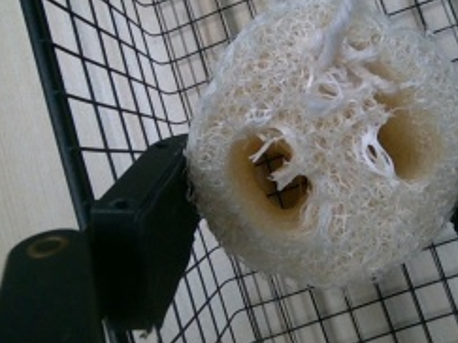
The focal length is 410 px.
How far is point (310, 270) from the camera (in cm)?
7.5
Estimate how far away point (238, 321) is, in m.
0.165
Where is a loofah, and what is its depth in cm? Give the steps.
Pixel: (334, 146)
Endpoints: (249, 266), (406, 28)
Size in pixels = √((406 − 249)² + (266 − 28)²) = 285 px
True size ≈ 5.2 cm
Distance = focal length × true size / size in pixels = 410 × 5.2 / 285 = 7.5 cm
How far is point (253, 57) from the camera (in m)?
0.070
